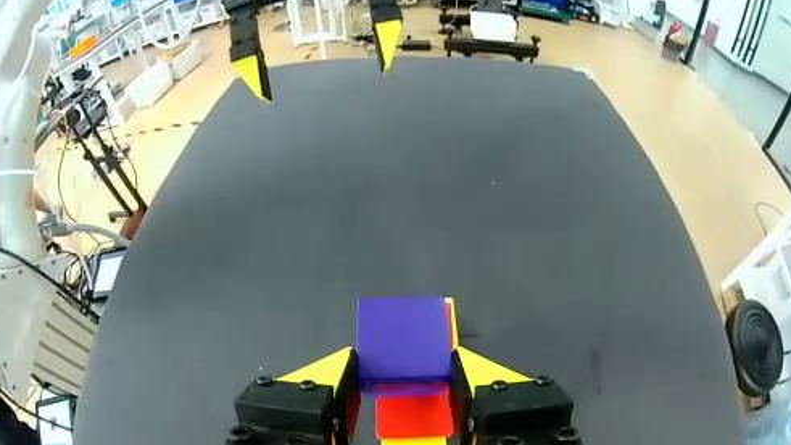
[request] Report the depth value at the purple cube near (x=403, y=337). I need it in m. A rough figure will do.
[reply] Roughly 0.10 m from the viewpoint.
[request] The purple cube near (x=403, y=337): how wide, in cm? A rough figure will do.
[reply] About 3 cm across.
